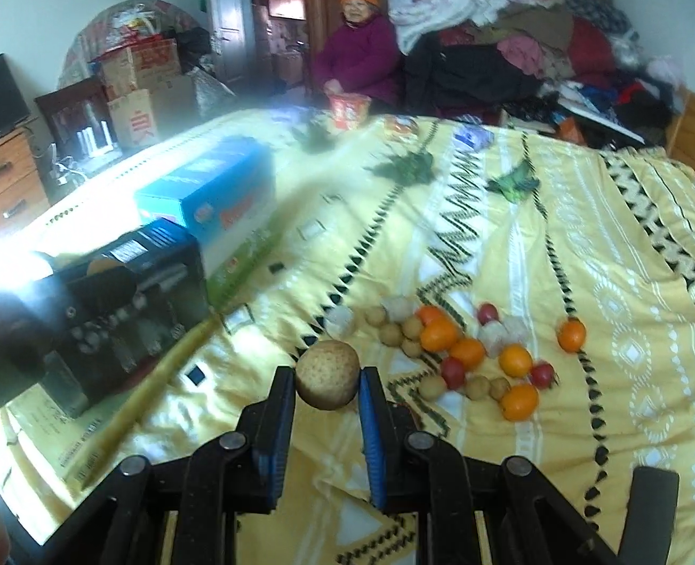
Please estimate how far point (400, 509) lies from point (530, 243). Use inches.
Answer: 20.9
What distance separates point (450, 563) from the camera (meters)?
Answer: 0.040
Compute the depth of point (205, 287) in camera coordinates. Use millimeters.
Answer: 295
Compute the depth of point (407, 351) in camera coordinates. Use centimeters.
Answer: 33.7
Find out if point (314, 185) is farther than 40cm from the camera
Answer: yep
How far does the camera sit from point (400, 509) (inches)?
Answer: 2.5
